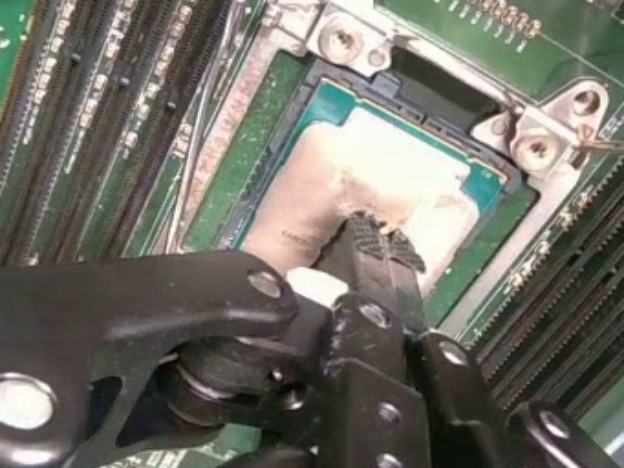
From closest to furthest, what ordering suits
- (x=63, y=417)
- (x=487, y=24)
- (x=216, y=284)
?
(x=63, y=417)
(x=216, y=284)
(x=487, y=24)

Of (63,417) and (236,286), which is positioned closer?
(63,417)

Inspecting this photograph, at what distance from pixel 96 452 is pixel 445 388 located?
0.052 meters

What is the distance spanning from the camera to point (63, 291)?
86 millimetres

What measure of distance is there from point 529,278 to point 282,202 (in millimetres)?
63

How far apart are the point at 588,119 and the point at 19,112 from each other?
11.8 centimetres

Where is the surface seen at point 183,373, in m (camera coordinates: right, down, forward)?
(-0.019, 0.020, 0.105)

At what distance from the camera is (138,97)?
0.503ft

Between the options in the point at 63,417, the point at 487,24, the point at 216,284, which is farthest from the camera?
the point at 487,24

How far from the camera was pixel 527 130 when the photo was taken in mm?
150

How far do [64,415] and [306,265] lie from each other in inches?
4.03

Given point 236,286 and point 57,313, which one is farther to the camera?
point 236,286

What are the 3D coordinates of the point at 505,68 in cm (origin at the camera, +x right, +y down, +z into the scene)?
(3.9, -3.3, 15.0)

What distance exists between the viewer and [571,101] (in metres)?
0.152

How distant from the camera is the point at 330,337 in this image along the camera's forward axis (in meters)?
0.109

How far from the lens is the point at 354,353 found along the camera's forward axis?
0.341ft

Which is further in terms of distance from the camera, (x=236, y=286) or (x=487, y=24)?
(x=487, y=24)

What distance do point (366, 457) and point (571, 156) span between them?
0.101 metres

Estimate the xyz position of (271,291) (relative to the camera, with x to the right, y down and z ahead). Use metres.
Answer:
(-0.006, 0.009, 0.110)

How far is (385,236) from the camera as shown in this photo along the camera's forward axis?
158 mm

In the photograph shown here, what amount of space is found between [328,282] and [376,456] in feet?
0.197

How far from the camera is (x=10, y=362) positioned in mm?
71

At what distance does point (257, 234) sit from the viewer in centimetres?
16.4
